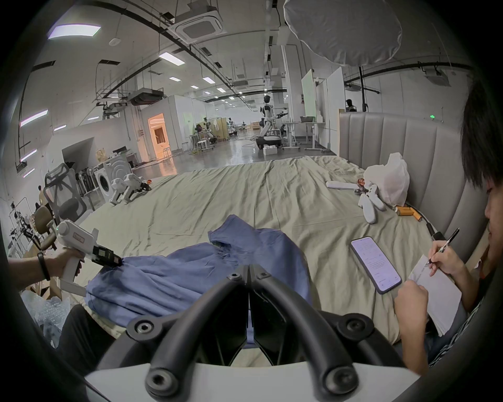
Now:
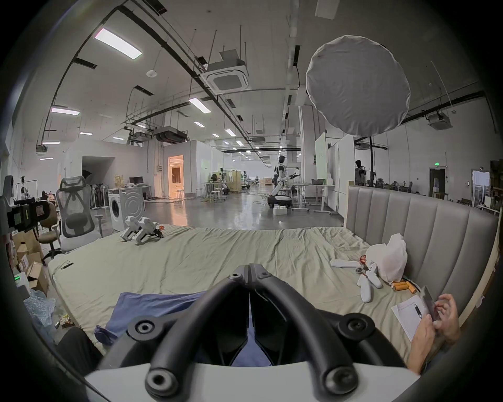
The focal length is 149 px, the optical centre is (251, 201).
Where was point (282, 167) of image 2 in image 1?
[268, 107]
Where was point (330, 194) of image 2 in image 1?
[321, 132]
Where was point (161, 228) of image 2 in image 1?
[148, 182]
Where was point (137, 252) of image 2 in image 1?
[127, 210]
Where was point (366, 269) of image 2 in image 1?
[366, 191]
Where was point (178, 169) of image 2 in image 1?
[160, 129]
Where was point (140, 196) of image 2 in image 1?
[125, 163]
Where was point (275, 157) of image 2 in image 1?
[261, 100]
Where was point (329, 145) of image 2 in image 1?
[317, 83]
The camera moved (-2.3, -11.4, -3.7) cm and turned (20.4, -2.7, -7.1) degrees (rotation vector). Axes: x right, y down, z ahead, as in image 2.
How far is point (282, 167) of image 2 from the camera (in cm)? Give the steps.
Same point in image 1: (268, 107)
Lens distortion: too large to triangulate
Depth by eye ≈ 413.2 cm
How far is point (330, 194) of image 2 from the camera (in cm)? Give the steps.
Same point in image 1: (321, 132)
Lens distortion: too large to triangulate
Depth by eye ≈ 381.1 cm
